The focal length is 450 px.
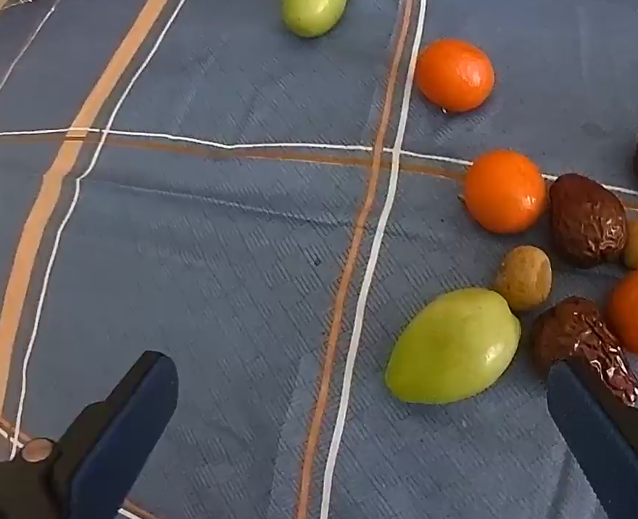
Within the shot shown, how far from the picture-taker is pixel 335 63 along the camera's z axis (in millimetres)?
242

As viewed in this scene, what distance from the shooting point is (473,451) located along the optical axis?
0.16 meters

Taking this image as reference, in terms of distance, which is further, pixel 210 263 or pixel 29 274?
pixel 29 274

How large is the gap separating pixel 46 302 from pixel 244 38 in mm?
214

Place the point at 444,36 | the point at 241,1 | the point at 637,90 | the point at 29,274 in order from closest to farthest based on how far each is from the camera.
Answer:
the point at 637,90
the point at 444,36
the point at 29,274
the point at 241,1

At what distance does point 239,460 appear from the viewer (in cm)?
18.0

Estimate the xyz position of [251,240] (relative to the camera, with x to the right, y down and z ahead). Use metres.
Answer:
(-0.033, -0.009, 0.215)

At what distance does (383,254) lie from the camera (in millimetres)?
196

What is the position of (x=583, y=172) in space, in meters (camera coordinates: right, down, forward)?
(0.126, -0.040, 0.182)

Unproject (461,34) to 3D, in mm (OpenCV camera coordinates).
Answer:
(82, -131, 227)

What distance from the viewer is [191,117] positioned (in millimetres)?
255

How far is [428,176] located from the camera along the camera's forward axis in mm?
203

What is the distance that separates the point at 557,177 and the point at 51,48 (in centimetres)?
45.0

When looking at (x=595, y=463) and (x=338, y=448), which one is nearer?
(x=595, y=463)

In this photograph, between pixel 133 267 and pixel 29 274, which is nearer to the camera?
pixel 133 267

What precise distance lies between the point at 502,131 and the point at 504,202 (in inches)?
2.24

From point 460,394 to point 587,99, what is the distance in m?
0.17

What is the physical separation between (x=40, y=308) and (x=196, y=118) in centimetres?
15.4

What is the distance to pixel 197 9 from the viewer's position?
29.8 cm

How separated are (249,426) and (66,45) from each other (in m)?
0.38

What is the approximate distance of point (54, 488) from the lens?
6.1 cm

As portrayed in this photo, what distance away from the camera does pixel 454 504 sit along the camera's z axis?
15.2cm

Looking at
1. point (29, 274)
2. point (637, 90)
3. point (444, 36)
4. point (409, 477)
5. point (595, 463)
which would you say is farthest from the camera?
point (29, 274)
